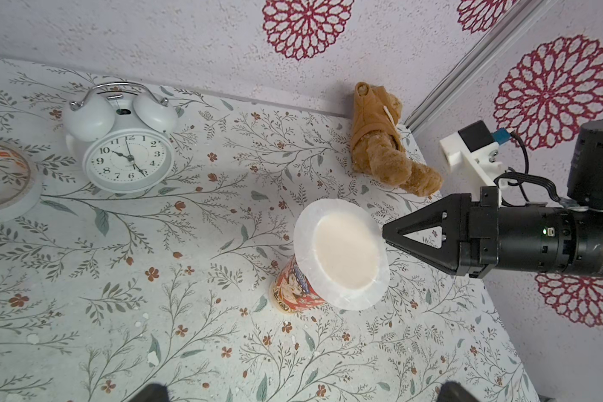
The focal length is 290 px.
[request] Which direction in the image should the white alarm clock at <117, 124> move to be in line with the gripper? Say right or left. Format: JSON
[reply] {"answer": "right"}
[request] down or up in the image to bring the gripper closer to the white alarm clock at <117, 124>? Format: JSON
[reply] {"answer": "up"}
